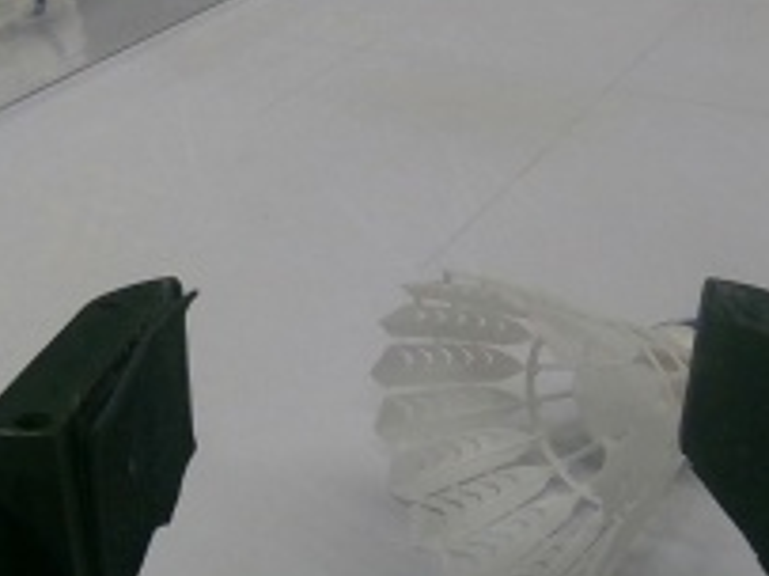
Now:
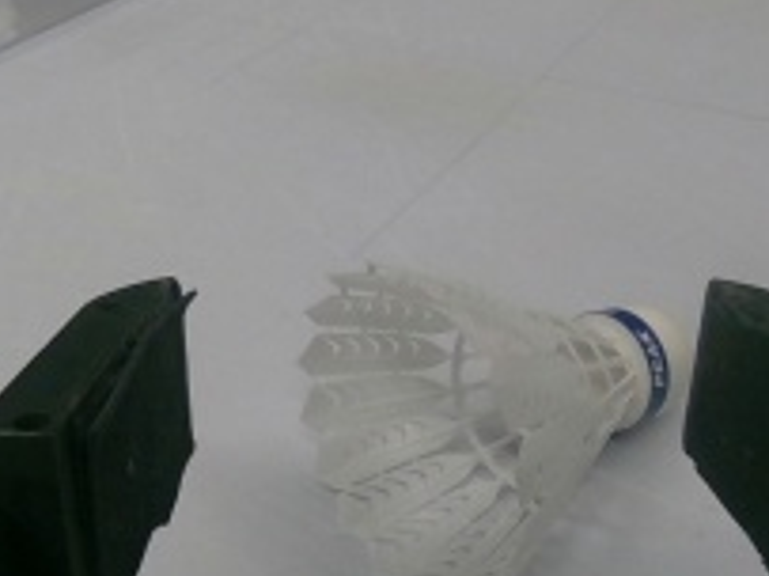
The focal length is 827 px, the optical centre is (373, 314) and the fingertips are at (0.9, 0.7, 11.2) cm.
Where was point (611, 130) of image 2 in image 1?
[678, 139]
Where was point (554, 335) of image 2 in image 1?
[634, 344]
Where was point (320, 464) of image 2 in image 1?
[392, 475]
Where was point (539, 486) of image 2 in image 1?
[623, 499]
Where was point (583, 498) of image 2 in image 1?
[664, 512]
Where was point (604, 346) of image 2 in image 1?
[683, 356]
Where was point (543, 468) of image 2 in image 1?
[626, 479]
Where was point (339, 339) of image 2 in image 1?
[412, 349]
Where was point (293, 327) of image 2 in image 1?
[367, 338]
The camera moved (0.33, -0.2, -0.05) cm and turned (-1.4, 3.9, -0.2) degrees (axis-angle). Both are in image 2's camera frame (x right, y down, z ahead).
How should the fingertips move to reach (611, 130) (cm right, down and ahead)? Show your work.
In image 1: (678, 139)
Lens distortion: small
Corrected for the turn = (678, 139) rotated by (1.4, -3.9, 0.2) degrees = (618, 123)
Disparity in x = 618 - 611 = 7 px, too small to triangulate
Depth ~ 28.8 cm
Right of the camera = (x - centre x) * depth / focal length = (611 - 373) * 28.8 / 827 = 8.3 cm
Down from the camera = (y - centre y) * depth / focal length = (130 - 314) * 28.8 / 827 = -6.4 cm
Offset = (right, down, depth) - fingertips = (8.3, -6.4, 28.8) - (0.9, 0.7, 11.2) = (7.4, -7.1, 17.6) cm
If I closed now, would that point be between the fingertips? no
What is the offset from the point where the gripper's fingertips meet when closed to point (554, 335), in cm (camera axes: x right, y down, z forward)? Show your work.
In image 1: (634, 344)
Lens distortion: small
Corrected for the turn = (634, 344) rotated by (1.4, -3.9, 0.2) degrees = (573, 324)
Disparity in x = 573 - 554 = 19 px
Pixels from centre = 573 - 373 = 200 px
Depth = (focal length * move right - pixels from centre * move ahead) / disparity = (827 * 0.33 - 200 * (-0.05)) / 19 = (272.91 - (-10)) / 19 = 282.91 / 19 = 14.9 cm
Right of the camera = (x - centre x) * depth / focal length = (554 - 373) * 14.9 / 827 = 3.3 cm
Down from the camera = (y - centre y) * depth / focal length = (335 - 314) * 14.9 / 827 = 0.4 cm
Offset = (right, down, depth) - fingertips = (3.3, 0.4, 14.9) - (0.9, 0.7, 11.2) = (2.4, -0.3, 3.7) cm
If I closed now, would that point be between the fingertips? no
